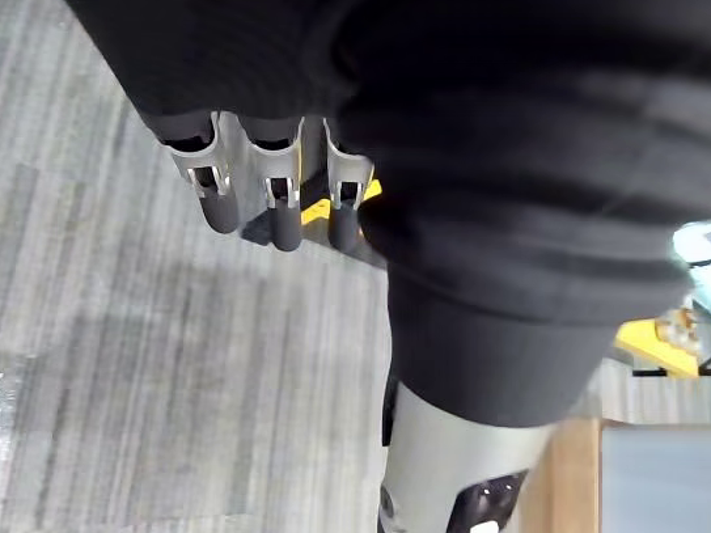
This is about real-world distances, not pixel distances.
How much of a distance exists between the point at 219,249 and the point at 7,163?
0.286 meters

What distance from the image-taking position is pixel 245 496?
23.83 inches

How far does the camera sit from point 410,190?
0.054m

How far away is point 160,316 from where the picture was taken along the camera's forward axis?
593mm

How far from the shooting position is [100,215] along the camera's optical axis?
0.578 m

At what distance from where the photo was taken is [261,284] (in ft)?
2.345

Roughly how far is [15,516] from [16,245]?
0.327m

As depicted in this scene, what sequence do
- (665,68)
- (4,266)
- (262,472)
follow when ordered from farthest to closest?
(262,472), (4,266), (665,68)

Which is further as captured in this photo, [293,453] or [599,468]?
[599,468]

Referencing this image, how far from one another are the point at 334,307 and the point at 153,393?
0.363m

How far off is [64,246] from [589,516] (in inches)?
50.18

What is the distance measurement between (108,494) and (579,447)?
3.585 feet

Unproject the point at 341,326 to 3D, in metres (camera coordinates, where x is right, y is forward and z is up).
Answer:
(-0.031, 0.811, -0.126)

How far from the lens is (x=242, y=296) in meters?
0.686

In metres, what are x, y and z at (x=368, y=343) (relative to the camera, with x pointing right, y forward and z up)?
(0.028, 0.847, -0.169)

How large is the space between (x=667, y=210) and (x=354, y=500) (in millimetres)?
821

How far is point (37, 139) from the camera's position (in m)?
0.557

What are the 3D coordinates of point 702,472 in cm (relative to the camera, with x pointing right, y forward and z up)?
(76.6, 82.6, -45.3)

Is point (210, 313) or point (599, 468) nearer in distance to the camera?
point (210, 313)

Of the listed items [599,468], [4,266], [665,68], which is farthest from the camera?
[599,468]

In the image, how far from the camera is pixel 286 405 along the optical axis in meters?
0.688

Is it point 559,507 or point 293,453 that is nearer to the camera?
point 293,453

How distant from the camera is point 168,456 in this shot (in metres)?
0.554
